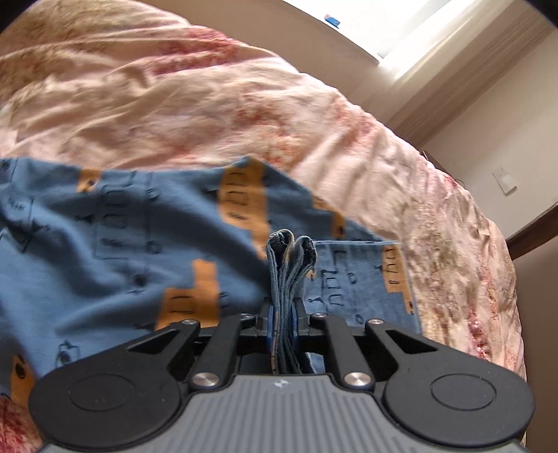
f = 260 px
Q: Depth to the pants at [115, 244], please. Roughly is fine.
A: 14 centimetres
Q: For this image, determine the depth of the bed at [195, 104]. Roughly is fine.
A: 22 centimetres
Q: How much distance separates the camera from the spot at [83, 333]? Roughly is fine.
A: 11 centimetres
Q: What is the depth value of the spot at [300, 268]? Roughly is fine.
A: 15 centimetres
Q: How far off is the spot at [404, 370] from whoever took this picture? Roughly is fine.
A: 6 centimetres
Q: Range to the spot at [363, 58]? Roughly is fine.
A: 124 centimetres
